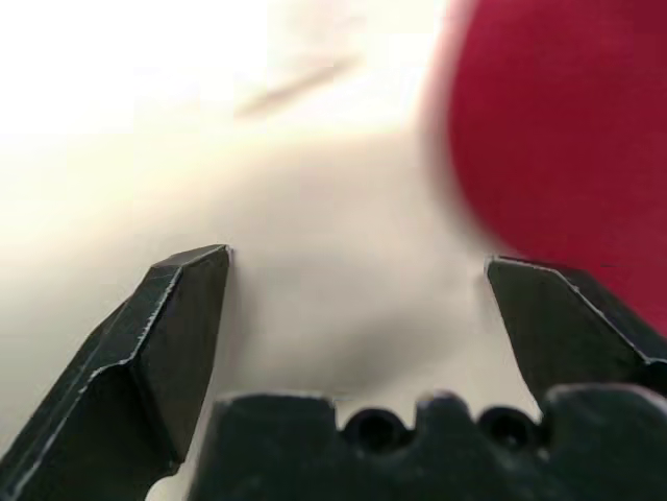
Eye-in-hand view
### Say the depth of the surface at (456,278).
10.7 cm.

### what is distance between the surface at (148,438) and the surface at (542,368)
7.1 cm.

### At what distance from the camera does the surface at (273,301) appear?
10.6 cm.

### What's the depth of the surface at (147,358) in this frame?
5.9 cm.

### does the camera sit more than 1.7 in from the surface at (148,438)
Yes.

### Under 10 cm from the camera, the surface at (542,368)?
Yes.

